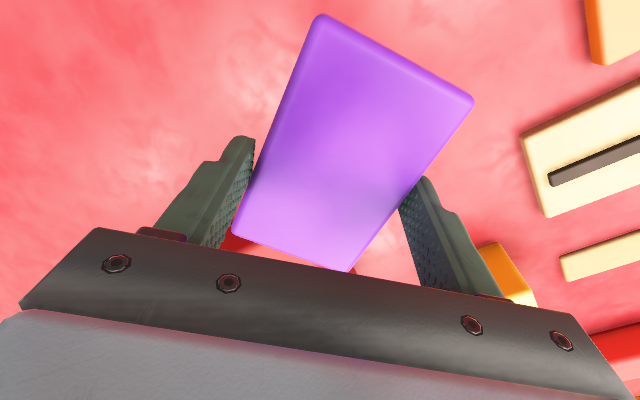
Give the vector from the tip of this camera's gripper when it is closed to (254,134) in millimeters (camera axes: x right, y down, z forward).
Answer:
(-70, -52, 151)

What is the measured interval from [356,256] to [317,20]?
111 mm

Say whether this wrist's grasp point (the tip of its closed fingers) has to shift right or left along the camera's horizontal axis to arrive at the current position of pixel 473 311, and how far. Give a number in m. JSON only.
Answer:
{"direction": "right", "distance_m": 0.029}

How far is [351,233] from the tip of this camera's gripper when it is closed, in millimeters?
32

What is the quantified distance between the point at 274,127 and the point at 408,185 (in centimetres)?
6.4

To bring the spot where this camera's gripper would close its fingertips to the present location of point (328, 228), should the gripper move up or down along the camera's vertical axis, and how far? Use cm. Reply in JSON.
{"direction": "down", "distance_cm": 2.8}

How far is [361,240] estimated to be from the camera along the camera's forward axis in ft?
0.514

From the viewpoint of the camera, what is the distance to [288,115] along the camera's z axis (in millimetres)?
121

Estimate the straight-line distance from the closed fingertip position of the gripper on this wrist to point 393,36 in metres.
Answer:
0.167

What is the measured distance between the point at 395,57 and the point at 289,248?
0.336 ft

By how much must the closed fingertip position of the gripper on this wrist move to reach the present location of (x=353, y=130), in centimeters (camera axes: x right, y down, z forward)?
(0.9, -1.5, -2.8)

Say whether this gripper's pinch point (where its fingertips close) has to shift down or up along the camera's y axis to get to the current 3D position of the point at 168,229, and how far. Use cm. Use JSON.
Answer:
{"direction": "down", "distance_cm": 2.1}

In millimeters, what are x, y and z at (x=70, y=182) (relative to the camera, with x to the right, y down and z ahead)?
(-280, -20, 341)

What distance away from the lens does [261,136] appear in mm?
304

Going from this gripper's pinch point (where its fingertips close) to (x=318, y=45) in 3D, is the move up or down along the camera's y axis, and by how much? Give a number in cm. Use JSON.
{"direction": "up", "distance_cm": 4.1}

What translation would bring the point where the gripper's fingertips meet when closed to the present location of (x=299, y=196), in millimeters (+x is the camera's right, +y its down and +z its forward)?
(-15, 12, -9)

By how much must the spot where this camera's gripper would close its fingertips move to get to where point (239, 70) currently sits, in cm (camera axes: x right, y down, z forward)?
(-7.6, -10.1, 11.8)

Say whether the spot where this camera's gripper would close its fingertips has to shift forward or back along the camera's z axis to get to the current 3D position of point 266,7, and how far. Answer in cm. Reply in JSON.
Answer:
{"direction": "forward", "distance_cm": 9.1}

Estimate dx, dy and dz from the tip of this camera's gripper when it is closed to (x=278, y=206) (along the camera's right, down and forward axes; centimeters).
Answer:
(-2.5, 1.6, -0.6)

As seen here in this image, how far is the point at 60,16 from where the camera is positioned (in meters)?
0.251
